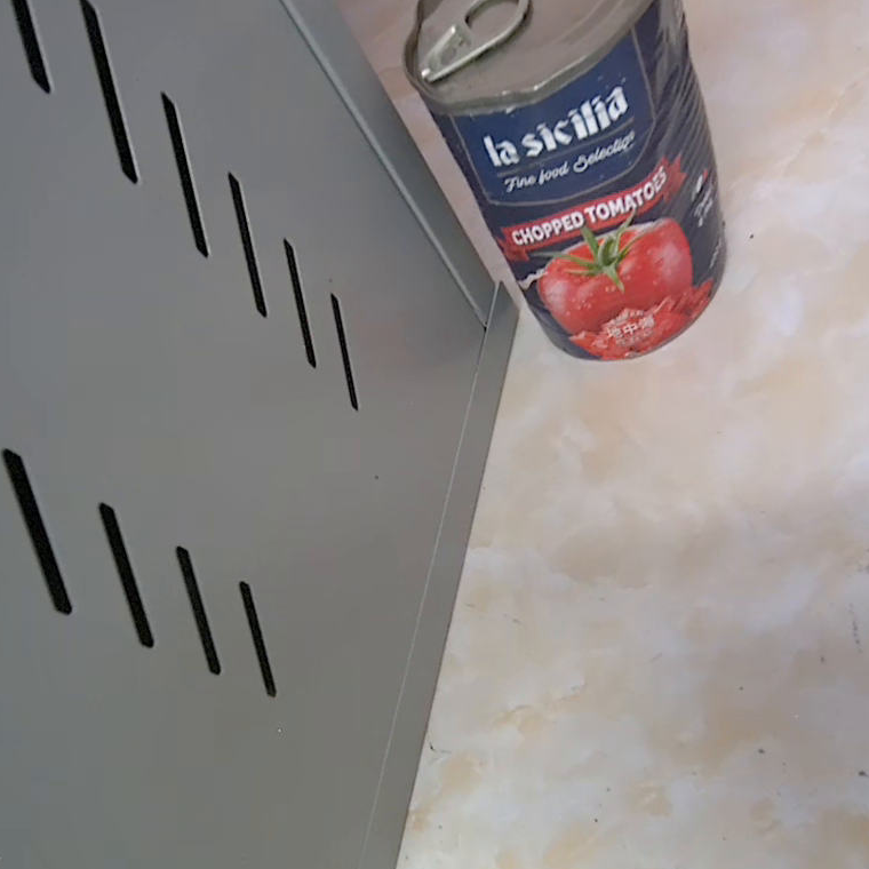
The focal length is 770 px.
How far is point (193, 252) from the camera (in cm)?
16.5
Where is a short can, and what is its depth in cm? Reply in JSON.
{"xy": [548, 44], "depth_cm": 19.3}
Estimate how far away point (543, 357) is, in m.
0.293
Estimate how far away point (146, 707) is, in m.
0.158
